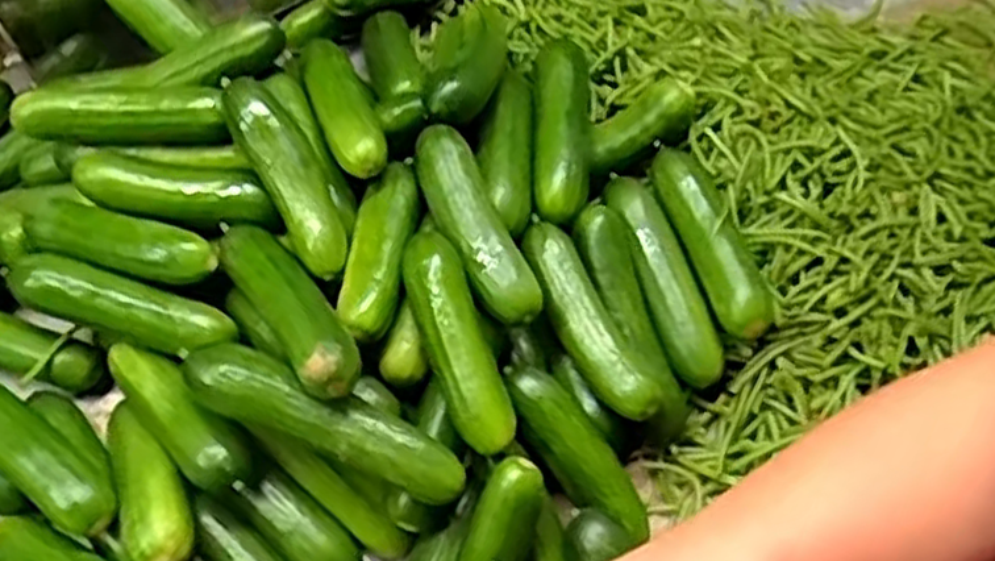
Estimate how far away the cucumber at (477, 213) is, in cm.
47.6
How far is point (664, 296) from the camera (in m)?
0.50
